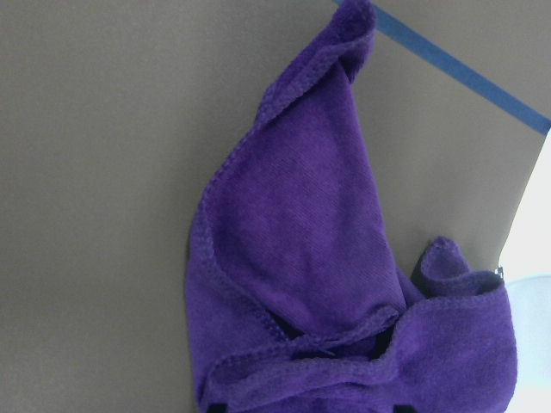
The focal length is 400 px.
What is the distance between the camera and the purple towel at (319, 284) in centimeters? 18.2cm.
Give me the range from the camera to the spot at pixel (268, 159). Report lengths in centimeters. 17.8cm.
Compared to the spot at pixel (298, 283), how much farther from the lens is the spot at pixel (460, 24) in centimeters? 3.4cm.
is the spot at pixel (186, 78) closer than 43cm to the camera Yes.
